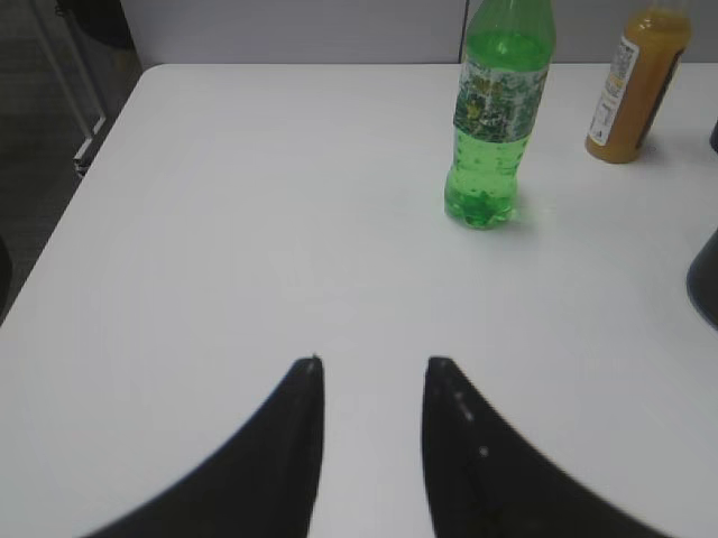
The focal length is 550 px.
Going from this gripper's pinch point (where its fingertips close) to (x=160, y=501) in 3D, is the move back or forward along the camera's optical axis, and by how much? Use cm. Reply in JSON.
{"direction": "back", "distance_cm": 5.2}

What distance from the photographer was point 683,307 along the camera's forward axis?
17.77 inches

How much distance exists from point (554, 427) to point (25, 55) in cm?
244.2

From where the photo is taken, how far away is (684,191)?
1.818ft

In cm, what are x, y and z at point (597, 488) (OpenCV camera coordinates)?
(14.8, 14.8, 34.9)

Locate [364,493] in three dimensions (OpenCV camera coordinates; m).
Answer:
(0.001, 0.148, 0.342)

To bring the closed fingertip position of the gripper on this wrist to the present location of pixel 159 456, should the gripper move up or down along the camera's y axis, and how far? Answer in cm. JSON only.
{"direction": "down", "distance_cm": 9.7}

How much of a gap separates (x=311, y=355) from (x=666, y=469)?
247mm

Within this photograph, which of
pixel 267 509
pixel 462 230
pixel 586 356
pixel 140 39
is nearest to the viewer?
pixel 267 509

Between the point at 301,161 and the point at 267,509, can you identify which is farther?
the point at 301,161

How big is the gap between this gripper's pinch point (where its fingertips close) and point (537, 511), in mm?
58

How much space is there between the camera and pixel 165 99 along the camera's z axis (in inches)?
24.76

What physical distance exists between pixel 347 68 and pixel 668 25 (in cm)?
35.9

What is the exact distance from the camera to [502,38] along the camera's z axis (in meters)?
0.378

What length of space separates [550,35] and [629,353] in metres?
0.240

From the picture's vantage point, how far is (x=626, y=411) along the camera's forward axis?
15.19 inches

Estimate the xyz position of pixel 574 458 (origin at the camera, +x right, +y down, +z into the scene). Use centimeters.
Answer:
(13.8, 13.4, 36.1)

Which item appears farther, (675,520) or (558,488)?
(675,520)

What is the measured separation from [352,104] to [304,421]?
1.917 feet

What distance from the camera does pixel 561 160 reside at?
1.907ft

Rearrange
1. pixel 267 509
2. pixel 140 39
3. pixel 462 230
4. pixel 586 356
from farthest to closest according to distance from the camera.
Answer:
pixel 140 39, pixel 462 230, pixel 586 356, pixel 267 509

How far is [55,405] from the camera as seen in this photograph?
373mm

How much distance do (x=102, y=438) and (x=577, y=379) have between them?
0.328 m

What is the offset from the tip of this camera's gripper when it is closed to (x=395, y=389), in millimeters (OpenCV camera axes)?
(21, 64, 271)

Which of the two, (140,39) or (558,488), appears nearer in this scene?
(558,488)

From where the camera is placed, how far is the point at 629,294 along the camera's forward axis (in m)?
0.459

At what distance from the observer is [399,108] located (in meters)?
0.638
